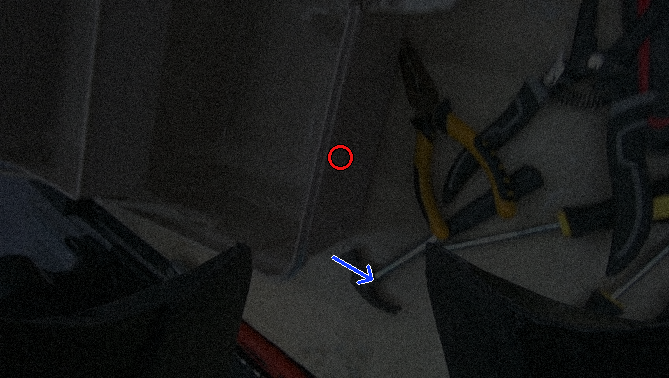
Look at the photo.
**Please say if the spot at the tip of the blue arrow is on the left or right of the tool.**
right

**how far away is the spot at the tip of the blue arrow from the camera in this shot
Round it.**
0.28 m

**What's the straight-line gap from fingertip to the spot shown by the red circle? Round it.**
0.09 m

